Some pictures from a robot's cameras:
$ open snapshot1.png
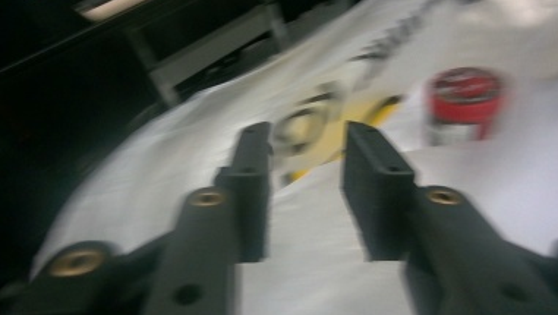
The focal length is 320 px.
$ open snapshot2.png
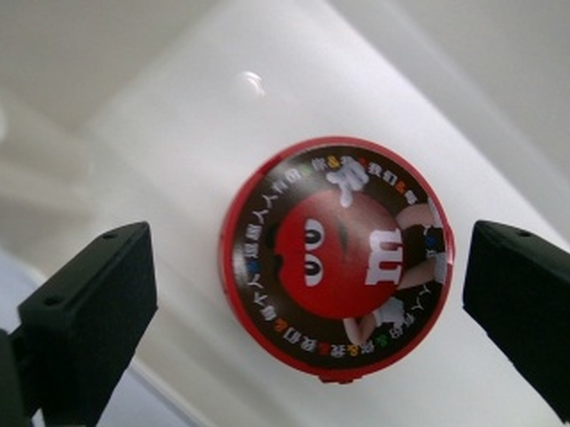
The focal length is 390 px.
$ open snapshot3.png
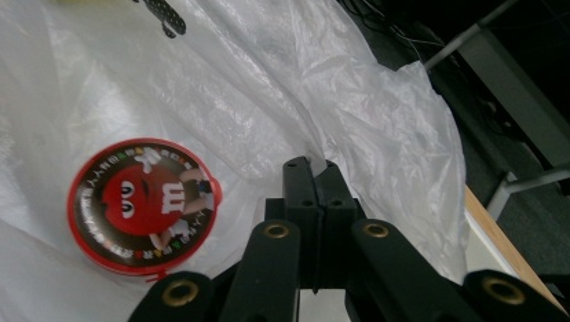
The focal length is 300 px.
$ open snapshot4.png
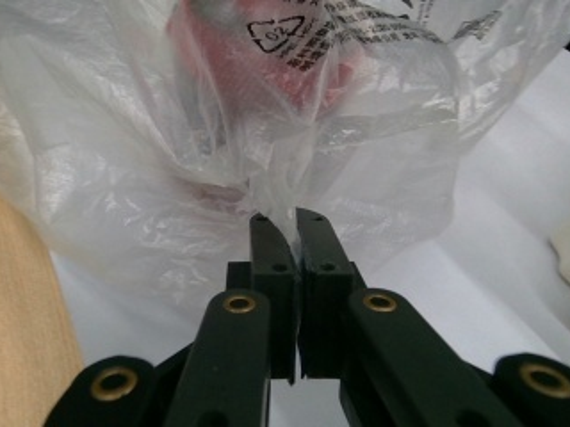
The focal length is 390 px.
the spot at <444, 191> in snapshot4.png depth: 209 millimetres
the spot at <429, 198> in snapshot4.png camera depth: 203 millimetres
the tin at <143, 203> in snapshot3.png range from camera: 134 millimetres
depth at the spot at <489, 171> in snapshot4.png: 244 millimetres
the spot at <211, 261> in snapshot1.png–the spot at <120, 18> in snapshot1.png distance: 1155 millimetres
